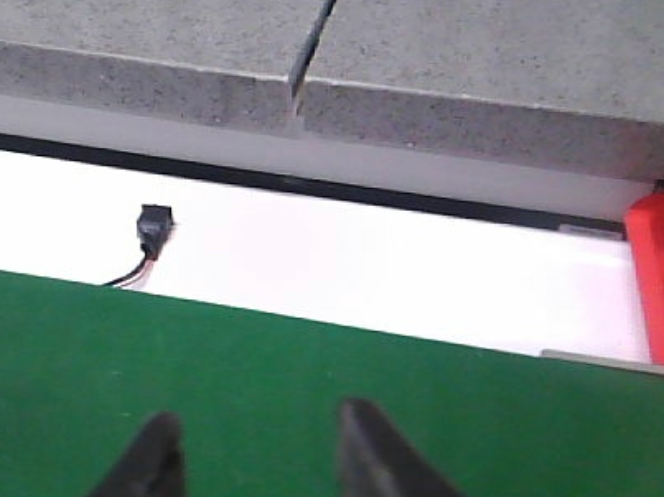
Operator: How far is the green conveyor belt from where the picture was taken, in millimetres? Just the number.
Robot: 352
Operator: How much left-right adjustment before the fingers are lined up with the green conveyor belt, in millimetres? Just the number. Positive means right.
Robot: -105
